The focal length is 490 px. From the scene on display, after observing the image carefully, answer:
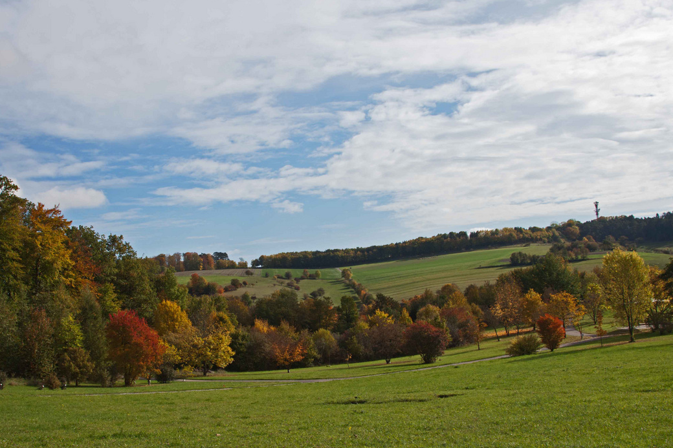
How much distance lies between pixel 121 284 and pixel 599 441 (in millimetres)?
64023

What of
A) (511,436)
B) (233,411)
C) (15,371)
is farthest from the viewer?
(15,371)

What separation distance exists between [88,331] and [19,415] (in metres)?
24.3

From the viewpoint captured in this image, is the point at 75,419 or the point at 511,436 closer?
the point at 511,436

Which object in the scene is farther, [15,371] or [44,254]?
[44,254]

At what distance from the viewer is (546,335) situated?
170 ft

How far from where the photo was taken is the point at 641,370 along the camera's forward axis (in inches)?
1081

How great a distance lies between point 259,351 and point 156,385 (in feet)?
107

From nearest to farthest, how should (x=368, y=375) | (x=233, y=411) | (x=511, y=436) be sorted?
(x=511, y=436) → (x=233, y=411) → (x=368, y=375)

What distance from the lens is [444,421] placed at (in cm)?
1680

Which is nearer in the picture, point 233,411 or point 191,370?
point 233,411

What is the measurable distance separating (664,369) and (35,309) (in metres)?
47.0

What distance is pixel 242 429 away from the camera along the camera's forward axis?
16.5 metres

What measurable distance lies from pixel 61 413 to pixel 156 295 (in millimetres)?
49969

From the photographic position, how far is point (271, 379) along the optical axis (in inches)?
2081

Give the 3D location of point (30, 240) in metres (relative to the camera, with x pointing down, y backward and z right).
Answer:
(1.84, -49.23, -33.14)

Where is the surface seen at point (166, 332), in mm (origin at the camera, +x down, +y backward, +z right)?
(13756, -58297, -21486)

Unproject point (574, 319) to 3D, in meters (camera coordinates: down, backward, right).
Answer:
(14.80, -77.35, 35.41)

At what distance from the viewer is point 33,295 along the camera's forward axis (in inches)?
1857

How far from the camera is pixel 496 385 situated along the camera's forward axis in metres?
27.3

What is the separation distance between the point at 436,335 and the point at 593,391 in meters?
36.7

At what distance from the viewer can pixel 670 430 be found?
13409 millimetres

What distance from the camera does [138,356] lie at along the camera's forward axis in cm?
4269
